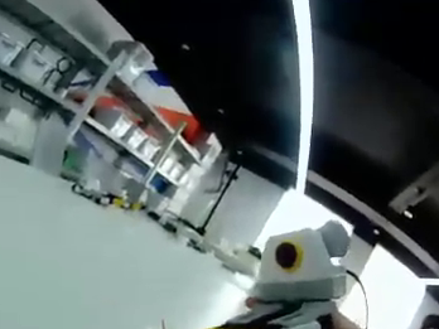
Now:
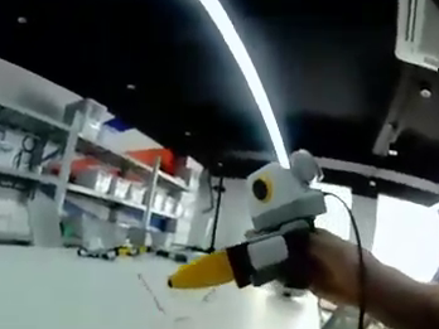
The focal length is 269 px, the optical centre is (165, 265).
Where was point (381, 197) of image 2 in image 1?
[378, 247]
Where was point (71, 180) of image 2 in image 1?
[91, 114]
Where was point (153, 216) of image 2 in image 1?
[156, 175]
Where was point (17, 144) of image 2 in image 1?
[51, 61]
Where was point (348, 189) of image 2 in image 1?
[350, 226]
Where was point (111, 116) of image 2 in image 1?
[154, 67]
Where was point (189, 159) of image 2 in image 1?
[212, 136]
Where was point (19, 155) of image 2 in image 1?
[50, 73]
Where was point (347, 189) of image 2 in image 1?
[349, 226]
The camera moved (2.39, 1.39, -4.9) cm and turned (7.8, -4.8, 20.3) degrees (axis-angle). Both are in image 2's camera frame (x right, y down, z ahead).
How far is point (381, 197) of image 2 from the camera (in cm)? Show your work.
Match in image 1: (378, 247)
Lens distortion: too large to triangulate
Depth: about 407.6 cm
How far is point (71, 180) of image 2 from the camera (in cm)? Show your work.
Match in image 1: (91, 114)
Lens distortion: too large to triangulate
Depth: about 278.8 cm
